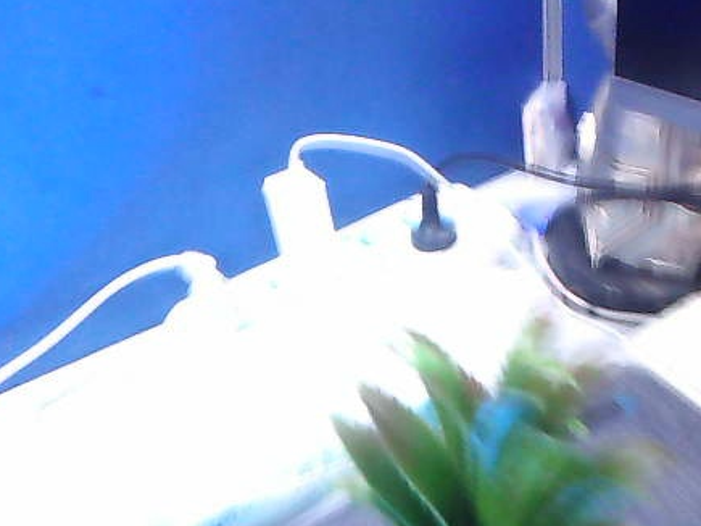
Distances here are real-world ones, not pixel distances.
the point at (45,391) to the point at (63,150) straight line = 18.2 cm
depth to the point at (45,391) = 55.9 cm
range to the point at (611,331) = 50.4 cm
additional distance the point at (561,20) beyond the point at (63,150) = 14.3 cm
